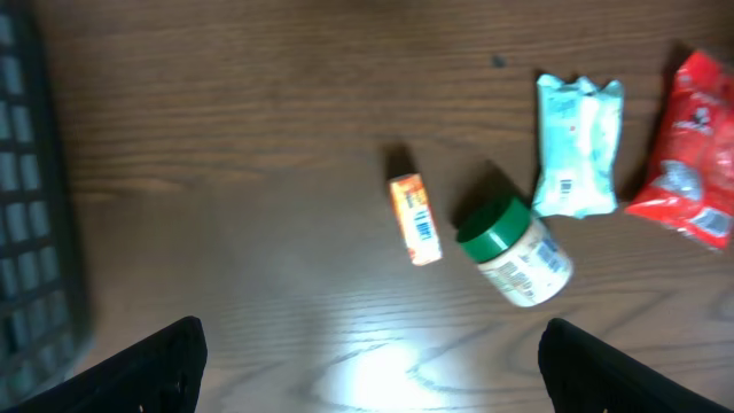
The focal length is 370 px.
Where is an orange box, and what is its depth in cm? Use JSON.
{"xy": [411, 205], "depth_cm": 30.7}
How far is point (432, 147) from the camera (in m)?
0.357
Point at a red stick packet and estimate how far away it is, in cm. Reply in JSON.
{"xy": [684, 200], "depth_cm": 34.1}
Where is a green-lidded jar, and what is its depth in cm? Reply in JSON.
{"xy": [506, 241], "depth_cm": 30.2}
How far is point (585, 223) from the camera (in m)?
0.376
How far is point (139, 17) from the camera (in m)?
0.325
